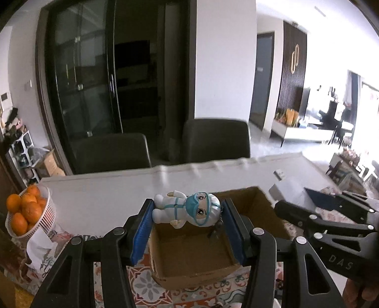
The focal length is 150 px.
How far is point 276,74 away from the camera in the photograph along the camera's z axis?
85.77 inches

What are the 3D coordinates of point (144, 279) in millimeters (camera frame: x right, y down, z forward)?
(-103, 282, 248)

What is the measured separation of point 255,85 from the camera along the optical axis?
10.578 feet

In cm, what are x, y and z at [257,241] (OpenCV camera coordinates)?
(3.6, 4.5, 6.5)

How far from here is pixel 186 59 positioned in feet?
3.842

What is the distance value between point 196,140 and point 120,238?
2.455ft

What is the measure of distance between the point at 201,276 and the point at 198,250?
0.177 meters

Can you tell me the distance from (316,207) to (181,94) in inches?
59.92

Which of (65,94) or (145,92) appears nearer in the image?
(65,94)

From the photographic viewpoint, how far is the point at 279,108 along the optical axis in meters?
2.394

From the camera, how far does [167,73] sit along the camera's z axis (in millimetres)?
1350

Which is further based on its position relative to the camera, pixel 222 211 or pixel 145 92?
pixel 145 92

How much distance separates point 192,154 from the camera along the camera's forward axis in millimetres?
812

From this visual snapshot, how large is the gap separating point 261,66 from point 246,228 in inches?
156.69

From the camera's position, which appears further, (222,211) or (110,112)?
(110,112)

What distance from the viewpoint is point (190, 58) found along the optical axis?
3.658ft

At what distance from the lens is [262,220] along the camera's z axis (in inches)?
10.97
